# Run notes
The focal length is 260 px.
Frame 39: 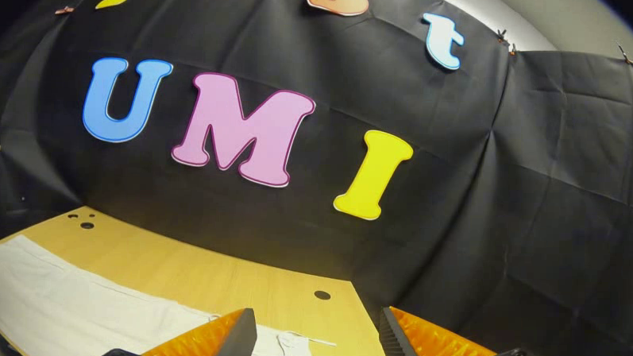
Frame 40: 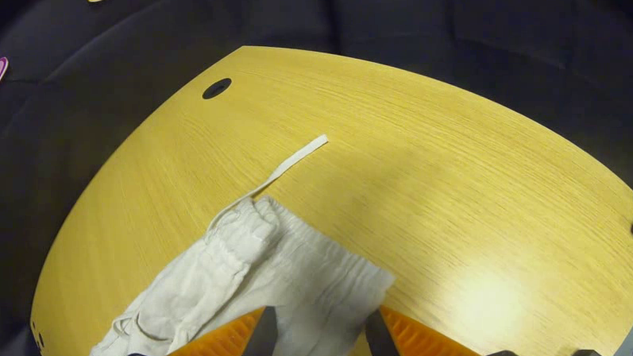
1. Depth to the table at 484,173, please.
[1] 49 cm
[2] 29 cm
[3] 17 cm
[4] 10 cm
3
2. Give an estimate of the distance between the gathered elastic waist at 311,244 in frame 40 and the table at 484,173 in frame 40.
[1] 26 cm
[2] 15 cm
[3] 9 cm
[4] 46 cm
2
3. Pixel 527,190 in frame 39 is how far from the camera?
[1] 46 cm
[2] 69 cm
2
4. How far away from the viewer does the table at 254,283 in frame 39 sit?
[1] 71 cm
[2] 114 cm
1
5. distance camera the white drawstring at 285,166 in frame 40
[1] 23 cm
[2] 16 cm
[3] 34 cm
1
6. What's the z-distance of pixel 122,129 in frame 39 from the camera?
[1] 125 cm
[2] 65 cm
2
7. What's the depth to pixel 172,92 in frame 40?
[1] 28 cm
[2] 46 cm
2
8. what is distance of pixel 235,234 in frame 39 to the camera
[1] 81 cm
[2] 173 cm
1
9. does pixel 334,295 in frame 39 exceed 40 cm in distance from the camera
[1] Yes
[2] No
1
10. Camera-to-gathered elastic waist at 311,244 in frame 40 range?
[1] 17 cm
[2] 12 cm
1
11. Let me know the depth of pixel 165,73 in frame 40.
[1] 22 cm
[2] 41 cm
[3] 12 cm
2
